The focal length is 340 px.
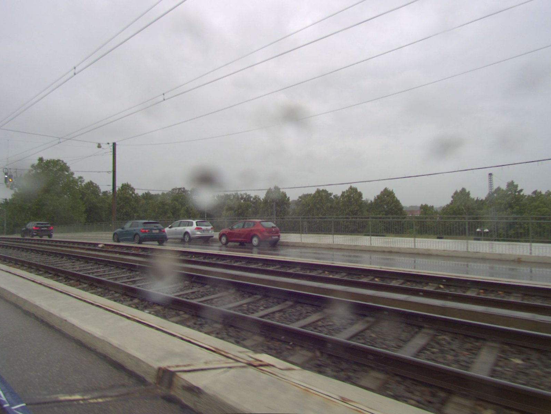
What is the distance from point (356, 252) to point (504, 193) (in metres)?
70.2

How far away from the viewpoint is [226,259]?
11.1 metres

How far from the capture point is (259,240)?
18.1 meters

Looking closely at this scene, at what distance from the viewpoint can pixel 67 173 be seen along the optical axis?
222 ft

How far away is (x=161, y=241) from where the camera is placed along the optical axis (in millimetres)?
18645

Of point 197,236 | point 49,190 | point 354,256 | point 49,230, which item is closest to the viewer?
point 354,256

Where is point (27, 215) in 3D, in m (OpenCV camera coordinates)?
(-45.38, 1.58, 60.97)

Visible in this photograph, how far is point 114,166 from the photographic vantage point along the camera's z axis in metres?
43.6

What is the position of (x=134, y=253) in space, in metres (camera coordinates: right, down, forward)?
(-5.71, 1.84, 13.67)

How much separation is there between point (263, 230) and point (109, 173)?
32909 millimetres

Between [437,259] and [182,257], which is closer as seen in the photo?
[182,257]

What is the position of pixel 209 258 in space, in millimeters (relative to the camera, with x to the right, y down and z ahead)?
(-2260, 1717, 11596)

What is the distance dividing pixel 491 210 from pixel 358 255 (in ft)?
225

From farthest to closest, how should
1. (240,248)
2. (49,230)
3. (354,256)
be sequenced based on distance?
(49,230)
(240,248)
(354,256)

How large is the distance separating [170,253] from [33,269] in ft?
14.9

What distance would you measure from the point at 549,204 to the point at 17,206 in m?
103

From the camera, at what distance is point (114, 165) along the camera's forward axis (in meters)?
43.6

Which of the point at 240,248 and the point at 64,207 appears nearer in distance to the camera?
the point at 240,248

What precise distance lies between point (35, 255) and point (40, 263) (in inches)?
134

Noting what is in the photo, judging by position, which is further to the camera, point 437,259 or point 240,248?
point 240,248

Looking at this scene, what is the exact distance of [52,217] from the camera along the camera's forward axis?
2434 inches

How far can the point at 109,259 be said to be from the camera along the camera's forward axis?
1083cm

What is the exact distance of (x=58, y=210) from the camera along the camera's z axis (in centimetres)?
6172
